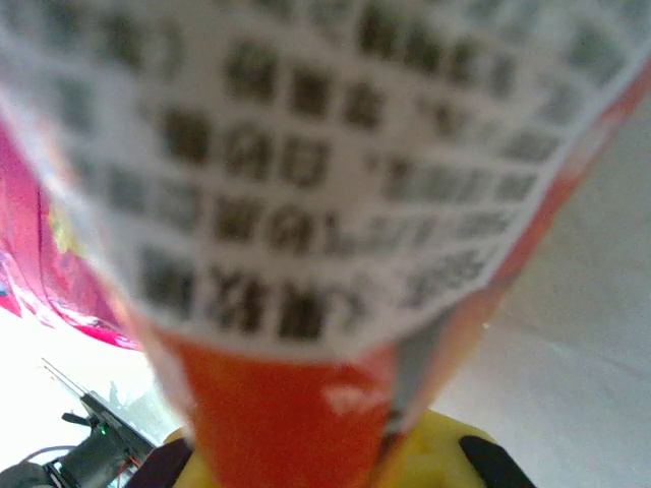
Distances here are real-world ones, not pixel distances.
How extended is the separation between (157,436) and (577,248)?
1.493ft

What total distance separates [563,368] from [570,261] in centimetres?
2.8

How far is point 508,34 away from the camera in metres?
0.066

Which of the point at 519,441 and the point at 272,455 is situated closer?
the point at 272,455

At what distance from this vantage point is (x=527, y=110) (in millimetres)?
71

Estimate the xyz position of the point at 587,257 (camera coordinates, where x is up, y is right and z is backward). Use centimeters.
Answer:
(-0.2, 5.1, -7.5)

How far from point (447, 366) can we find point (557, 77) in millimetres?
73

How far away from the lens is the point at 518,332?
0.303ft

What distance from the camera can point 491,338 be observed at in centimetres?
9.7

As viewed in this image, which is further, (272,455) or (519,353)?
(519,353)

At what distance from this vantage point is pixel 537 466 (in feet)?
0.350

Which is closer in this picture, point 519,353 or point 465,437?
point 465,437

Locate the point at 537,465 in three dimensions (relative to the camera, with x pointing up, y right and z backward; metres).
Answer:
(-0.059, 0.058, -0.106)

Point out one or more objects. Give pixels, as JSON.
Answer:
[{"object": "red packet", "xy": [276, 408]}]

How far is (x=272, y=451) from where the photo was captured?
0.204 ft

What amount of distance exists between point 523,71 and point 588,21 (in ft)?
0.035

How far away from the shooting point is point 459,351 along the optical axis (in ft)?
0.342

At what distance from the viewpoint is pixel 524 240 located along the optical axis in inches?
3.24
